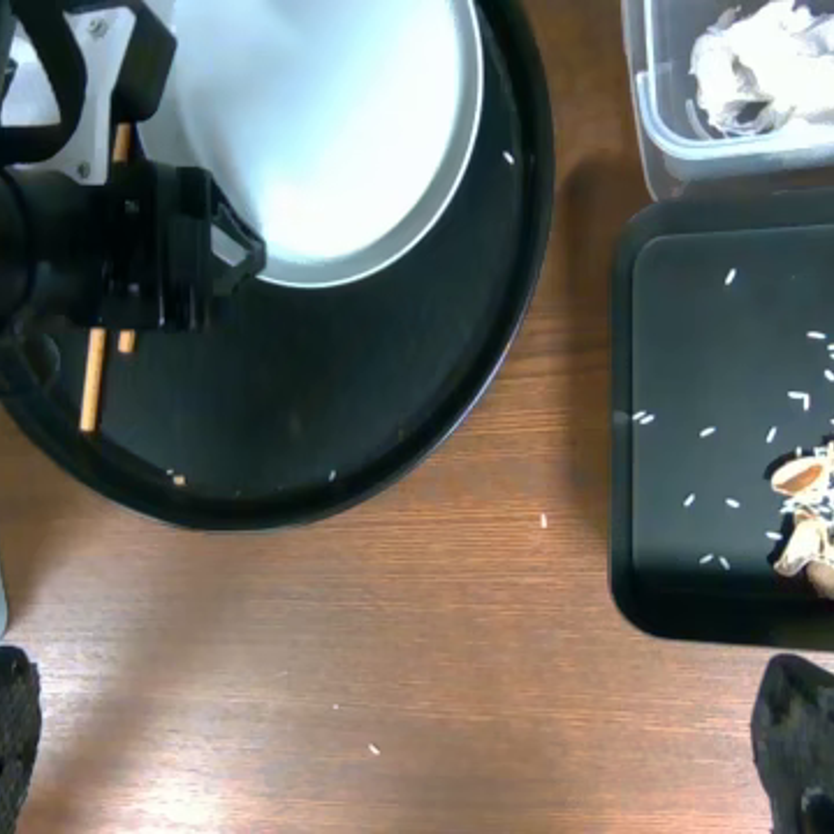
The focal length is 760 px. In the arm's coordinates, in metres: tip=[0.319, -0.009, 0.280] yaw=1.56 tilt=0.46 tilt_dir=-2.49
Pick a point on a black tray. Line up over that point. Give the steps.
Black tray: pixel (276, 413)
Spot straight below the gripper: (569, 448)
Gap right in the picture ~ -0.158 m
Gap up in the picture ~ 0.013 m
Picture right, in the arm's axes = (cos(yaw), sin(yaw)) = (cos(1.56), sin(1.56)) = (0.011, 1.000)
Picture up, in the arm's axes = (-sin(yaw), cos(yaw)) = (-1.000, 0.011)
Move = gap right * picture right + gap up * picture up = -0.158 * (0.011, 1.000) + 0.013 * (-1.000, 0.011) = (-0.015, -0.158) m
Goal = tip + move = (0.319, -0.009) + (-0.015, -0.158) = (0.304, -0.167) m
Length of the move = sqrt((-0.015)**2 + (-0.158)**2) = 0.159 m
Lined up before moving (within 0.02 m)? 0.159 >= 0.02, so no
